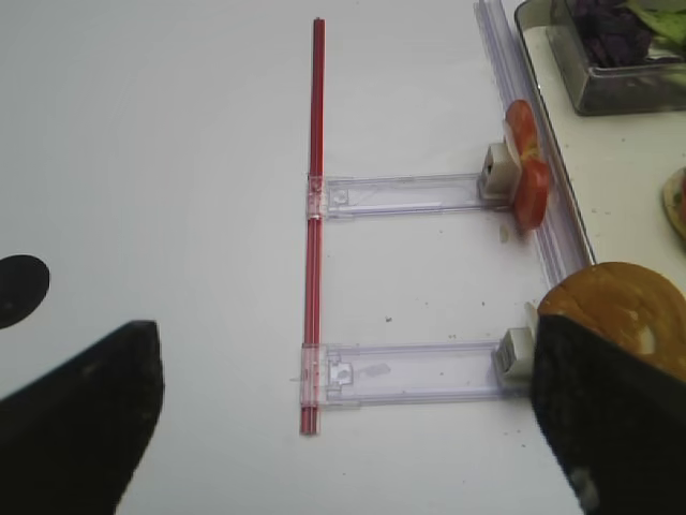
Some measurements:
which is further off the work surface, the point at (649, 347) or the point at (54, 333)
The point at (649, 347)
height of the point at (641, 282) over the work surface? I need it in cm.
6.2 cm
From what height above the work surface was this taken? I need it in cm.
32.6 cm
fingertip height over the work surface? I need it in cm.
21.0 cm
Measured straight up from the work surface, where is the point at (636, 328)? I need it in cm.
5.8 cm
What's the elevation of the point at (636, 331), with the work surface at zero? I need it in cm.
5.8 cm
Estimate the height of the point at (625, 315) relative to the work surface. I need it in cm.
5.6 cm
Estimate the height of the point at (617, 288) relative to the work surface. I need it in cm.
5.6 cm
